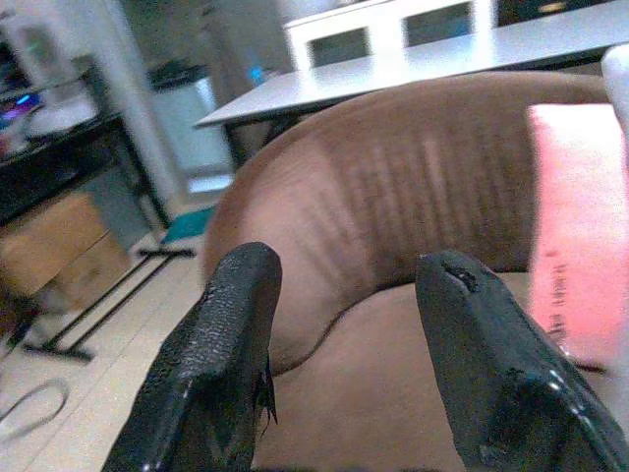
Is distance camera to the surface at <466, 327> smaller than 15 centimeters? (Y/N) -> Y
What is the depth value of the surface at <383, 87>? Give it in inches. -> The camera is separated from the surface at <383, 87> by 37 inches.
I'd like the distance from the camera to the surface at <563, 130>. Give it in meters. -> The distance between the lens and the surface at <563, 130> is 0.58 meters.
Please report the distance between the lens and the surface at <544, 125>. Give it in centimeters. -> Measured from the camera, the surface at <544, 125> is 61 centimeters away.
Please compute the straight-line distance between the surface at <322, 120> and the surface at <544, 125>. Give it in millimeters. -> The surface at <322, 120> and the surface at <544, 125> sit about 410 millimeters from each other.
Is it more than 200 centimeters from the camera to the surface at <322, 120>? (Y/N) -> N
